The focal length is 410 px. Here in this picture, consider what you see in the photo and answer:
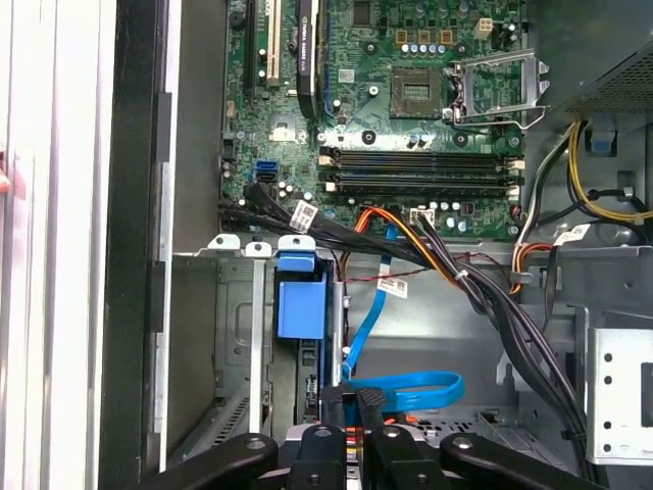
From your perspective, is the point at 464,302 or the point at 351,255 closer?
the point at 351,255

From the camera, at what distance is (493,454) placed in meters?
0.103

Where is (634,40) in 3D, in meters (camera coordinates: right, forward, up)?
(0.168, 0.218, 0.114)

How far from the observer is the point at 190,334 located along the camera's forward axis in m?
0.271

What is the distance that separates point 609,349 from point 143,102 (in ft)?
0.776

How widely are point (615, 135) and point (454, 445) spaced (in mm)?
348

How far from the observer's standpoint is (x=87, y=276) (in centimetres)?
35.7

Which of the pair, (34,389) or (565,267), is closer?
(565,267)

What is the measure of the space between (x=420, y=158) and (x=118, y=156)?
22.7 cm

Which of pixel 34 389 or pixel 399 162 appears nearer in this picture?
pixel 399 162

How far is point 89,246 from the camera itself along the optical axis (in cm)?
35.8

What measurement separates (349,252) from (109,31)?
304 mm

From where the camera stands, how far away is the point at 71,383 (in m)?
0.354

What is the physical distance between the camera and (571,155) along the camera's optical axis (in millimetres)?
308

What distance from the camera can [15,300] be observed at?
357 mm

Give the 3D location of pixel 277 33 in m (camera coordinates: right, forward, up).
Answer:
(-0.039, 0.326, 0.177)

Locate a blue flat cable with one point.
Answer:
(408, 388)

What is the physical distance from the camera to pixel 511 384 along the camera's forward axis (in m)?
0.286
